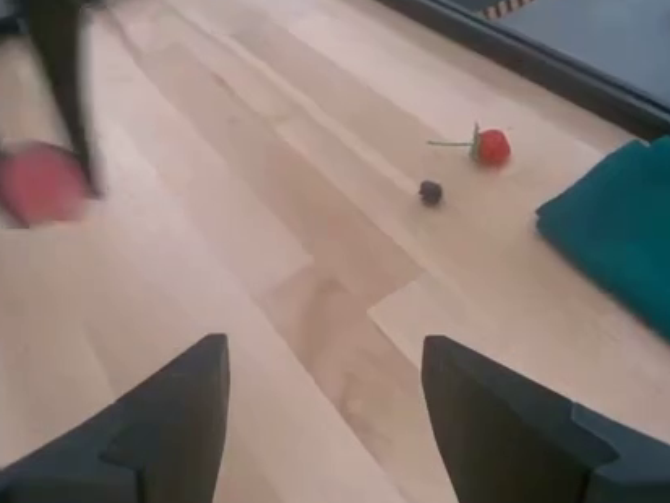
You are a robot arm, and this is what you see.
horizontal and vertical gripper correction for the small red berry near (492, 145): Right: 129 millimeters; up: 12 millimeters.
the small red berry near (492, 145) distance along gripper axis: 271 millimeters.
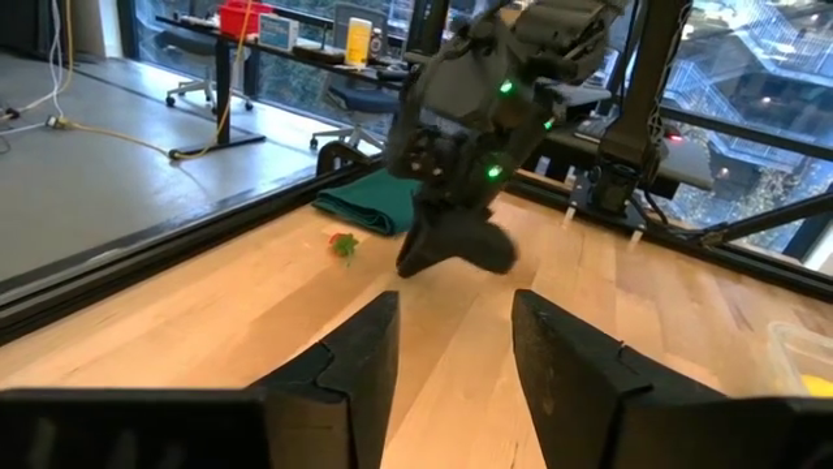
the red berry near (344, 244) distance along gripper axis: 314 millimeters.
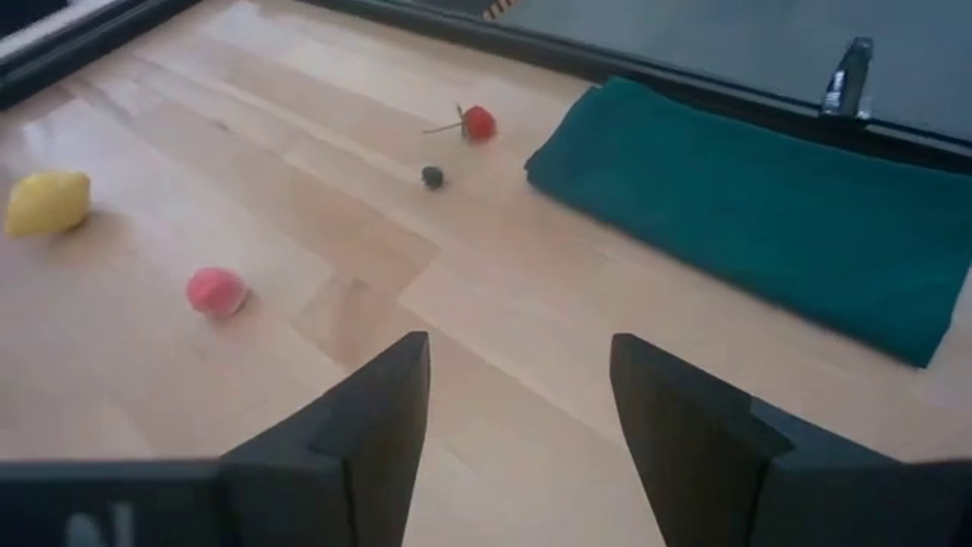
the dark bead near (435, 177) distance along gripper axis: 251 millimeters.
